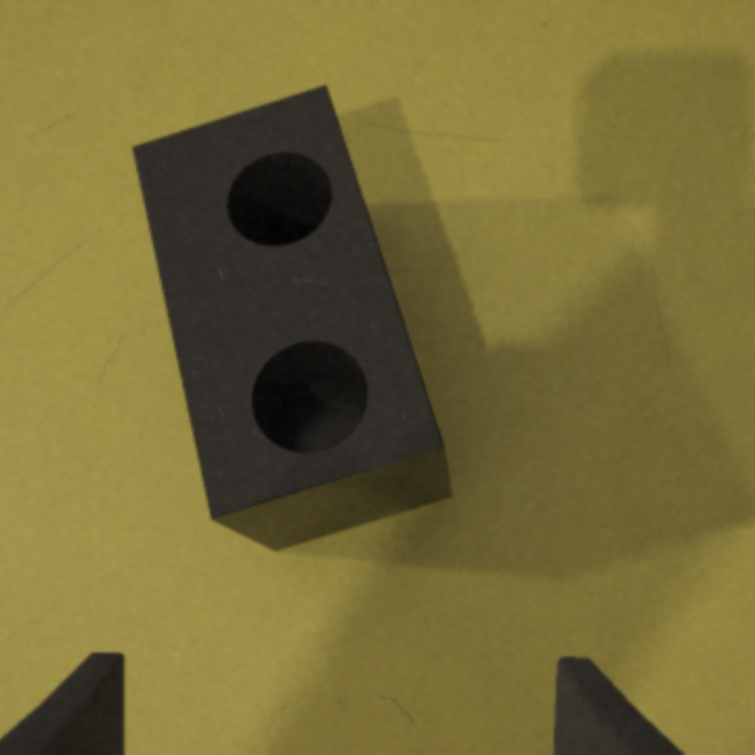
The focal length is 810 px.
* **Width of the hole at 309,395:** 2.8 centimeters
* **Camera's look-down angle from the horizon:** 70°
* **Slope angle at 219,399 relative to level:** 0°
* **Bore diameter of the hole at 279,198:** 2.8 centimeters
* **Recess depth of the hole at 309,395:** 2.9 centimeters
